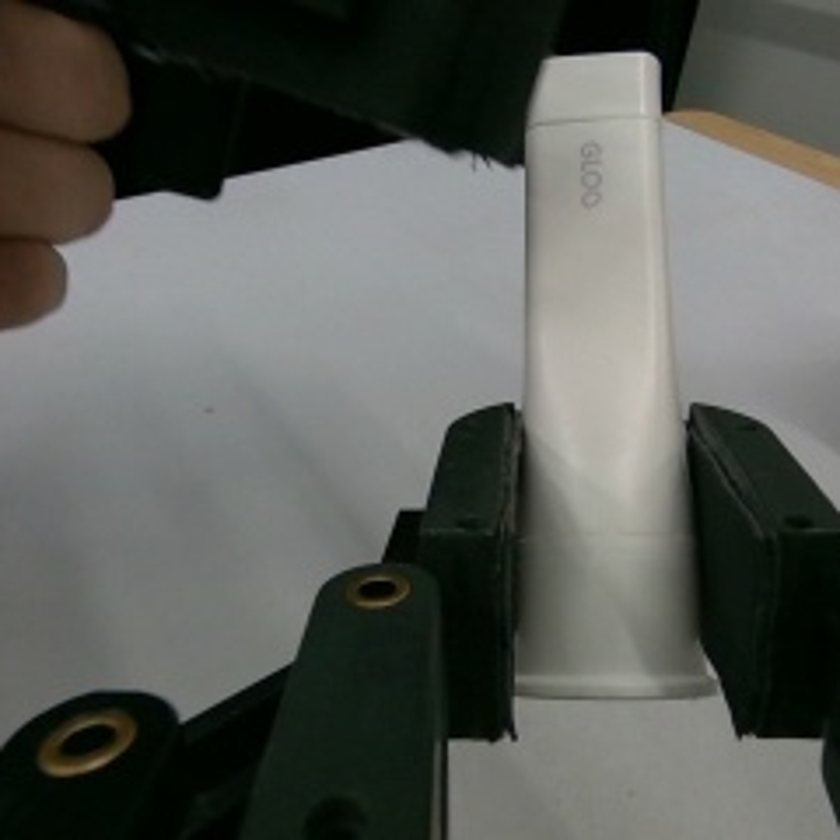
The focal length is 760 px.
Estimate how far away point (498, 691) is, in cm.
6.6
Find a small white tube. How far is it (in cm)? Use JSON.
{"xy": [607, 589], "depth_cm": 7.9}
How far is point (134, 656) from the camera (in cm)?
18.6
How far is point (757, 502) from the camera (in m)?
0.068
